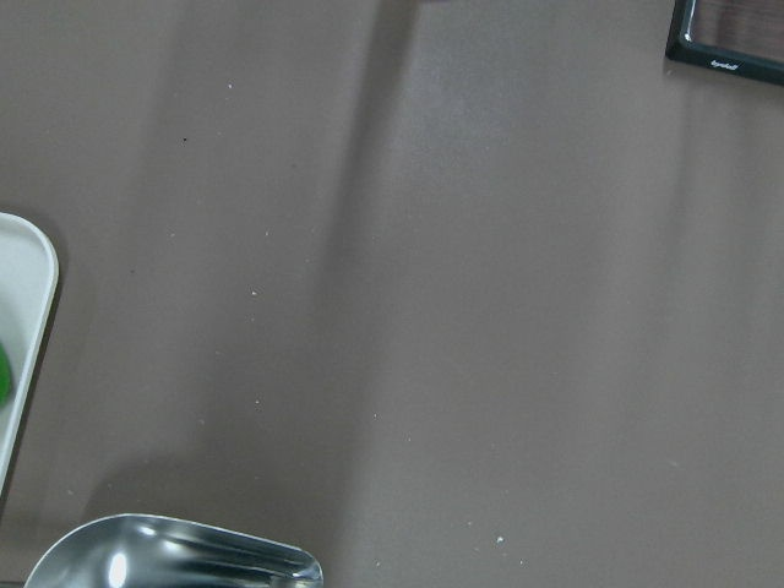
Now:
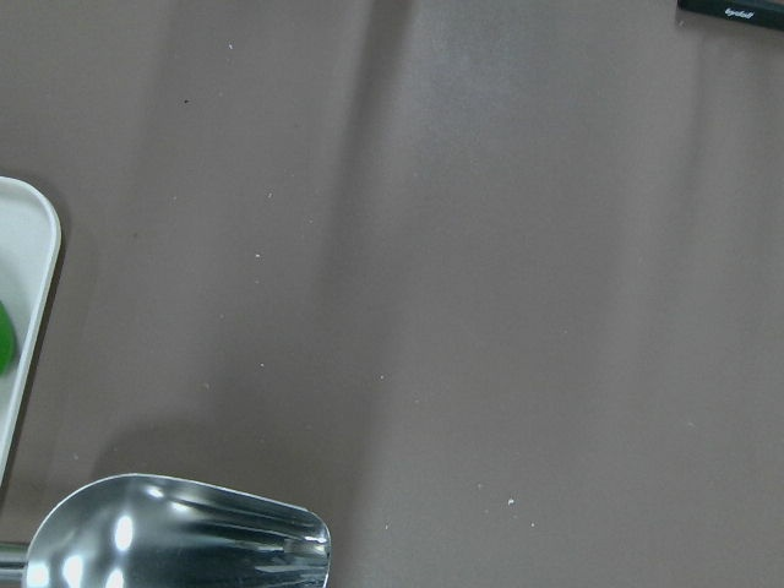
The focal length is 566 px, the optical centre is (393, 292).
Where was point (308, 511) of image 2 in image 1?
[301, 550]
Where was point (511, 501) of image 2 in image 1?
[500, 539]
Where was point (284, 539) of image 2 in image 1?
[271, 576]
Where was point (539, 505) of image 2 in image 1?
[528, 543]
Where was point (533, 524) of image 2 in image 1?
[522, 563]
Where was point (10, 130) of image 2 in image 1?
[9, 165]
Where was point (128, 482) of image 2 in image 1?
[121, 521]
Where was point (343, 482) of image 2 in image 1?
[335, 519]
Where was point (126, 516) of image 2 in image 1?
[120, 554]
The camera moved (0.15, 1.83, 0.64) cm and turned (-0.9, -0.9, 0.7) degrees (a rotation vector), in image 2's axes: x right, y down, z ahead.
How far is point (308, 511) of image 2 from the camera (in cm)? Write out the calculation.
In image 1: (301, 550)
Lens distortion: small
Without the rotation = (301, 550) rotated by (0.9, 0.9, -0.7) degrees = (314, 540)
Disparity in y = 540 - 511 = 29 px
Pixels from centre = 540 - 292 = 248 px
Depth = (focal length × move down - pixels from centre × move ahead) / disparity = (566 × 1.83 - 248 × 0.64) / 29 = (1035.78 - 158.72) / 29 = 877.06 / 29 = 30.2 cm
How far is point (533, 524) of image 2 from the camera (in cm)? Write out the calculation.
In image 1: (522, 563)
Lens distortion: small
Without the rotation = (522, 563) rotated by (0.9, 0.9, -0.7) degrees = (534, 552)
Disparity in y = 552 - 524 = 28 px
Pixels from centre = 552 - 292 = 260 px
Depth = (focal length × move down - pixels from centre × move ahead) / disparity = (566 × 1.83 - 260 × 0.64) / 28 = (1035.78 - 166.4) / 28 = 869.38 / 28 = 31.0 cm
